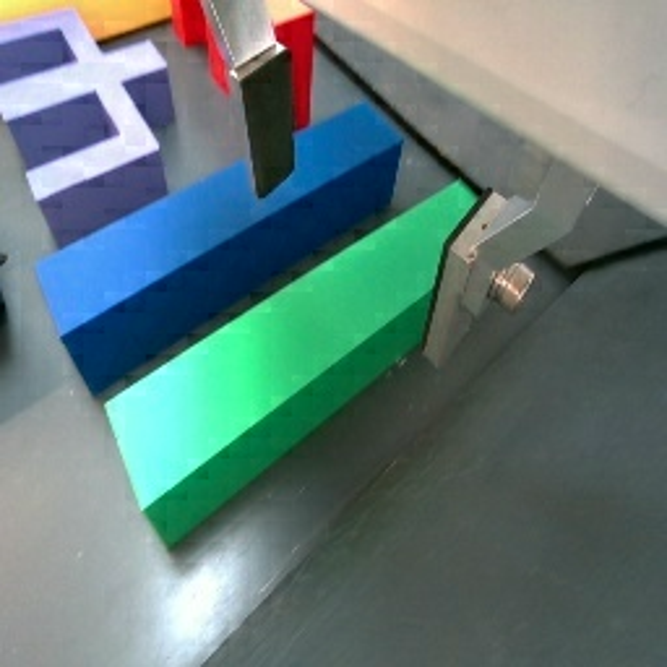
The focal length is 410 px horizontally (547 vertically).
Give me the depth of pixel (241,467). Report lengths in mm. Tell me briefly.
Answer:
Its depth is about 167 millimeters.
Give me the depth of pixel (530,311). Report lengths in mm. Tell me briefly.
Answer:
Its depth is about 242 millimeters.
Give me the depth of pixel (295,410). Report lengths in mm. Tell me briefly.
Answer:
Its depth is about 171 millimeters.
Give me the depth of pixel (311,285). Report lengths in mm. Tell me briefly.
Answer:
Its depth is about 188 millimeters.
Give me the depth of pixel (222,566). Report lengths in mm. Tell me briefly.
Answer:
Its depth is about 165 millimeters.
